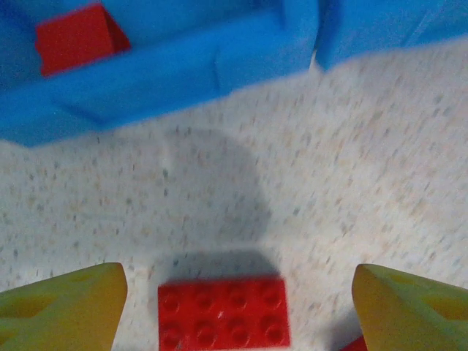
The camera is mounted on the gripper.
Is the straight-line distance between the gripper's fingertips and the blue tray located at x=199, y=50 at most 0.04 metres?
No
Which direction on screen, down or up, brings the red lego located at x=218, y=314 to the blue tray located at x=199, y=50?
Up
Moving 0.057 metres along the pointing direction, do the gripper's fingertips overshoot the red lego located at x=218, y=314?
Yes
